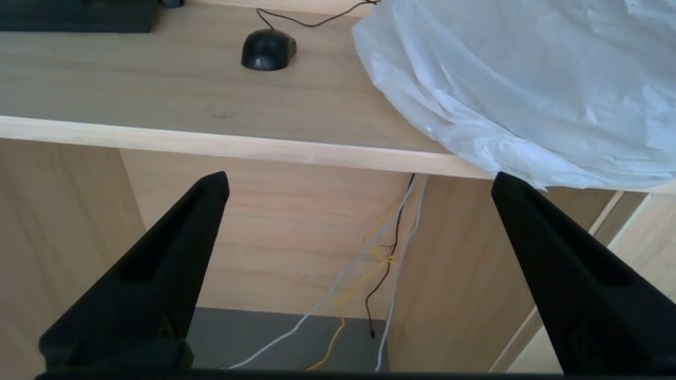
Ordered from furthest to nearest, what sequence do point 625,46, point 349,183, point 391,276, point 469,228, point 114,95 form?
1. point 391,276
2. point 349,183
3. point 469,228
4. point 114,95
5. point 625,46

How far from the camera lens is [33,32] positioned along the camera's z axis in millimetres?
396

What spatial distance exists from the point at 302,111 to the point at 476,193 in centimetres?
35.0

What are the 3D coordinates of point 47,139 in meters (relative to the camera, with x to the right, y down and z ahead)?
(-0.210, -0.042, 0.241)

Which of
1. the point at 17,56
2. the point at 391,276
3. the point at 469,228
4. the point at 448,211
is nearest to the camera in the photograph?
the point at 17,56

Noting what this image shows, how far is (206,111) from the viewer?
0.885 ft

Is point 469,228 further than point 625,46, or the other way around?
point 469,228

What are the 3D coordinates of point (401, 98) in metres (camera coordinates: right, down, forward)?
(0.046, -0.072, 0.248)

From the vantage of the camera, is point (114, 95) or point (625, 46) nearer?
point (625, 46)

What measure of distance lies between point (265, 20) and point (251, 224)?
0.527 metres

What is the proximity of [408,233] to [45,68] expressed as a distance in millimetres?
742

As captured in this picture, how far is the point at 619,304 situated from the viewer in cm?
7.4

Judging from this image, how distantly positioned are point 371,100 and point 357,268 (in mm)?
720

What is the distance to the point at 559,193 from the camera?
34.3cm

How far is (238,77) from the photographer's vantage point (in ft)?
1.103

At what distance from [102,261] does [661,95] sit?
933mm

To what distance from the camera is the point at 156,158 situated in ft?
2.585

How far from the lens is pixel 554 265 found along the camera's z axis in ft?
0.307

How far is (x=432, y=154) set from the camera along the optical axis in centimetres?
24.2

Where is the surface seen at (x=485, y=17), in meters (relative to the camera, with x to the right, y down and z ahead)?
(0.097, -0.119, 0.223)

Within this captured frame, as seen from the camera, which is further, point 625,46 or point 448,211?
point 448,211

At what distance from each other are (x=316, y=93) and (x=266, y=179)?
528 millimetres

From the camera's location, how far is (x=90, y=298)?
0.072 metres
